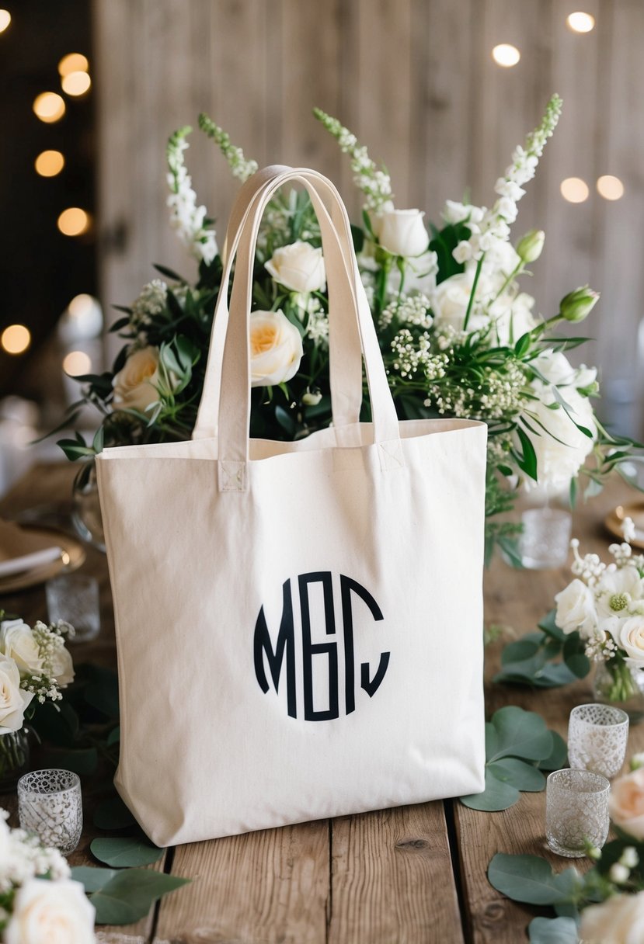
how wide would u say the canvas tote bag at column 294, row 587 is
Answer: 0.33m
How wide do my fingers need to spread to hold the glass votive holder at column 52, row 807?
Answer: 0.06m
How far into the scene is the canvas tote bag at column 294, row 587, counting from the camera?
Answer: 1.27m
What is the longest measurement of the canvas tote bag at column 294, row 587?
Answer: 0.58m
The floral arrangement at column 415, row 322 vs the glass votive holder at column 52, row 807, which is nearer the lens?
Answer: The glass votive holder
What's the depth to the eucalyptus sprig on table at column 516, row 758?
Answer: 1.39m
